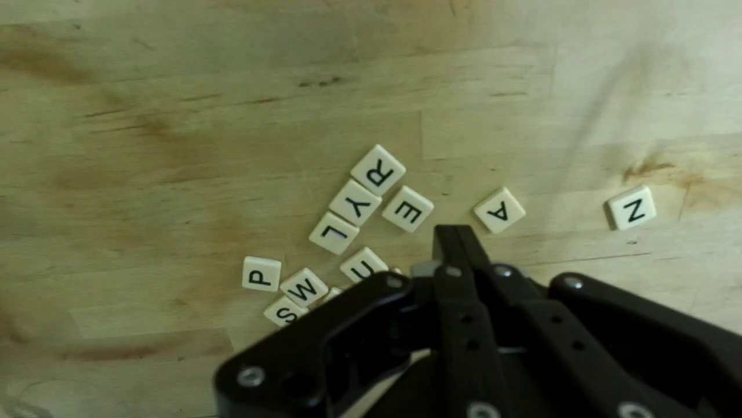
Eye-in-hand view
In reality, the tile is 2 centimeters wide.
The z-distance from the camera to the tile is 21 centimeters.
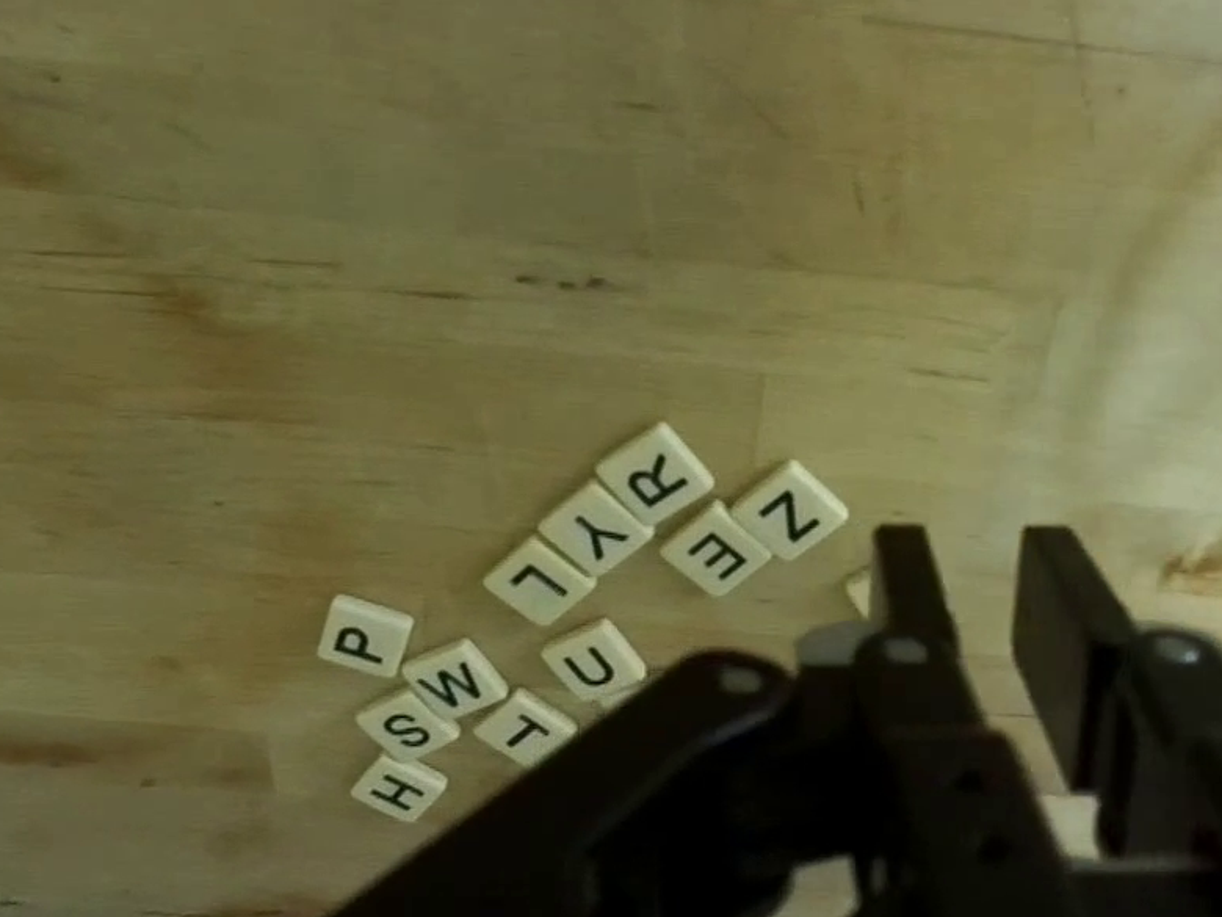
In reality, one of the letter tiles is 2 centimeters wide.
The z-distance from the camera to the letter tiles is 24 centimeters.
